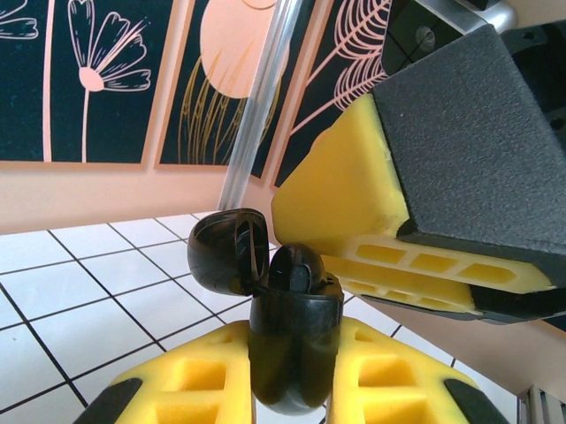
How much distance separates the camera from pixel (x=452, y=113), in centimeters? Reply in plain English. From the viewpoint of this photo, pixel (x=452, y=113) is 7 cm away.
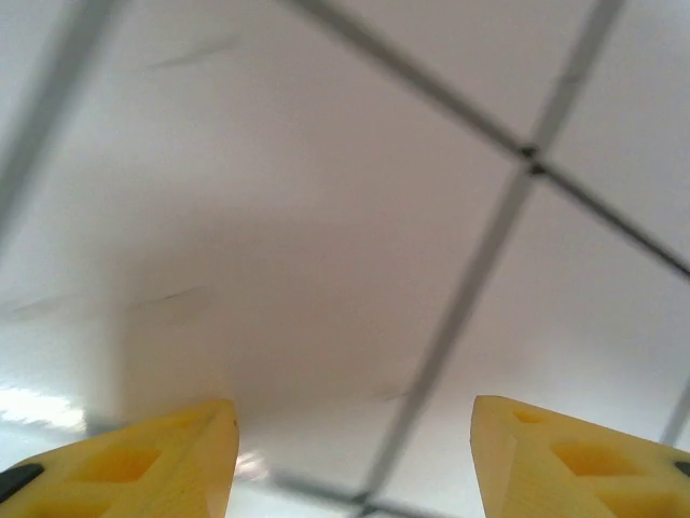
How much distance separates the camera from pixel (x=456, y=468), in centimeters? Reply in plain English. From the viewpoint of this photo, pixel (x=456, y=468) is 12 cm away.
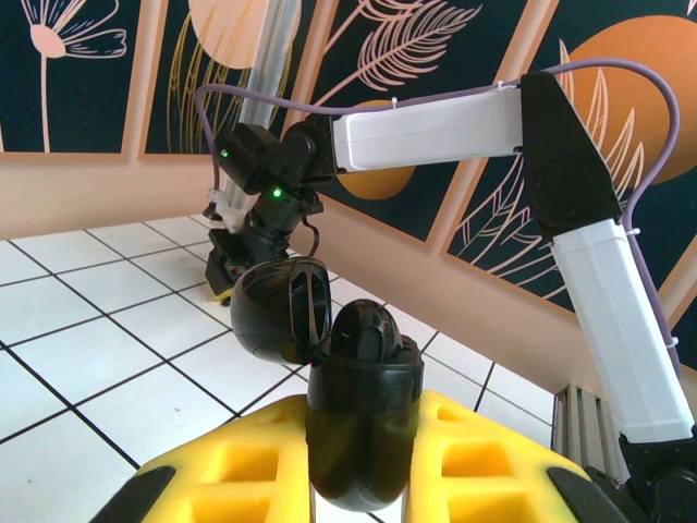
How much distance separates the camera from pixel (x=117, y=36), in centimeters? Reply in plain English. From the viewpoint of this photo, pixel (x=117, y=36) is 57 cm away.
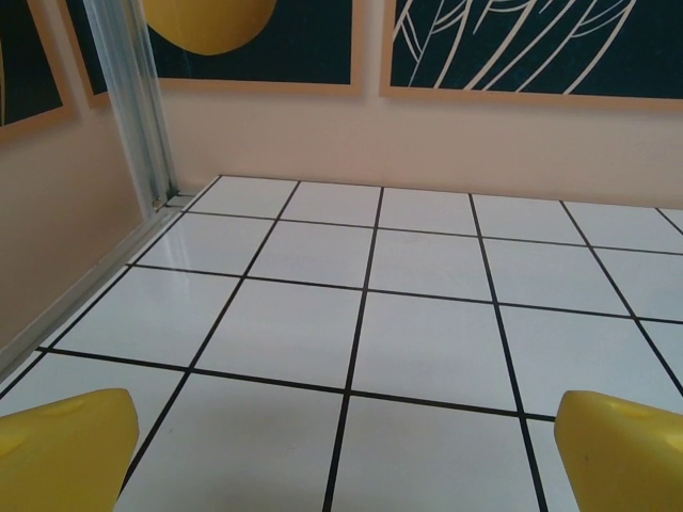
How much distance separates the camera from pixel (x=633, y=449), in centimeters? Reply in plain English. From the viewpoint of this photo, pixel (x=633, y=449) is 7 cm away.
